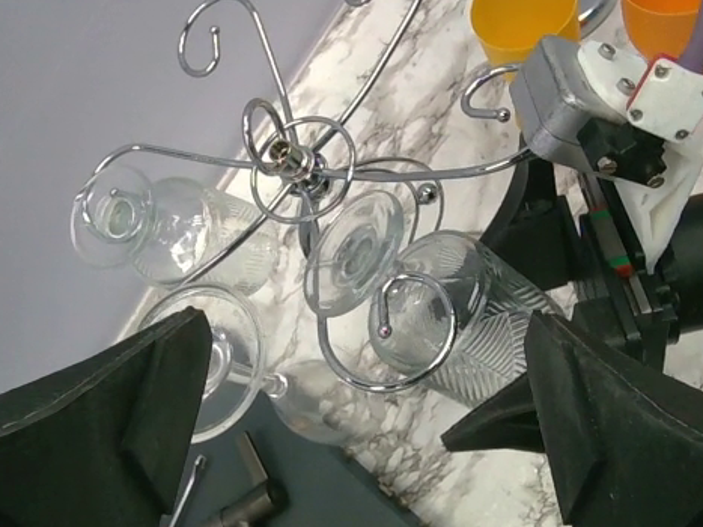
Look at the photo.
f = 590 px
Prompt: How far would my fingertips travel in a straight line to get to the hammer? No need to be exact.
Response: ~427 mm

